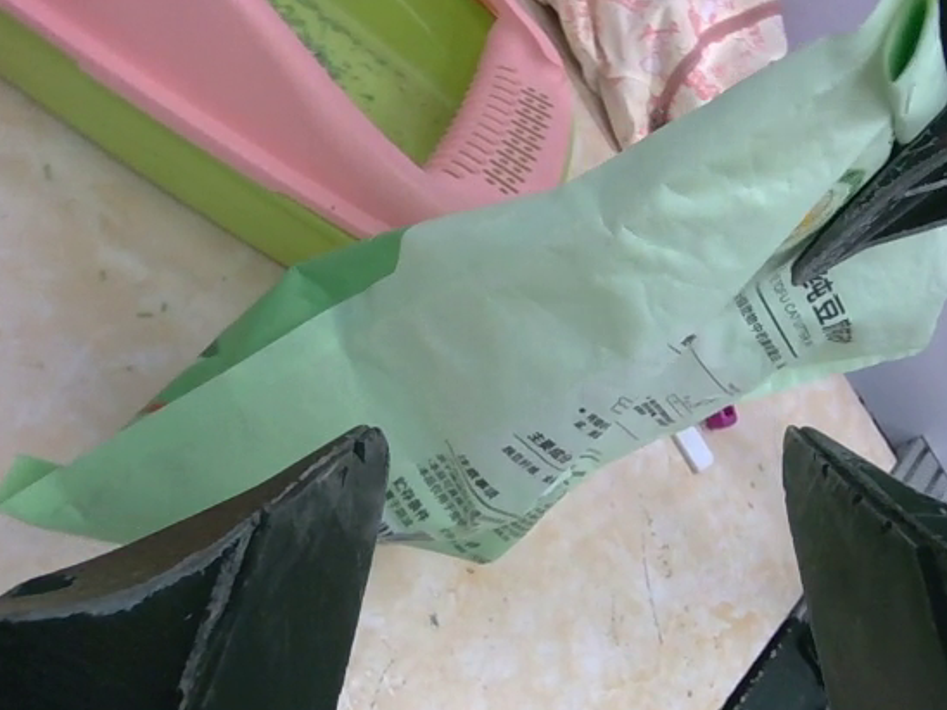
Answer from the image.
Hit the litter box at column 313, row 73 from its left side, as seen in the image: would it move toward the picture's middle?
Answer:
Yes
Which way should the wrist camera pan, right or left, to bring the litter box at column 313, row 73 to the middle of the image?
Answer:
Left
